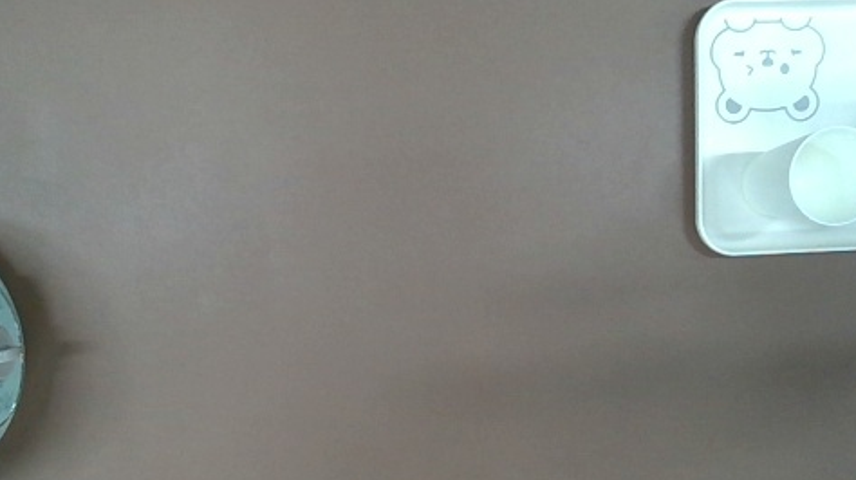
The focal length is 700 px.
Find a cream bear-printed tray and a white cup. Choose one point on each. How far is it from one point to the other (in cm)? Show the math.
Cream bear-printed tray: pixel (788, 69), depth ≈ 61.2 cm
White cup: pixel (820, 177), depth ≈ 53.0 cm
Gap in the image plane ≈ 11.2 cm
Depth gap = 61.2 − 53.0 = 8.2 cm
Straight-line distance = √(gap in the image plane² + depth gap²) = √(11.2² + 8.2²) = 13.9 cm
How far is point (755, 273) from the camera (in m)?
0.629
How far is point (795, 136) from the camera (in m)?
0.618
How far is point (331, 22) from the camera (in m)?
0.594
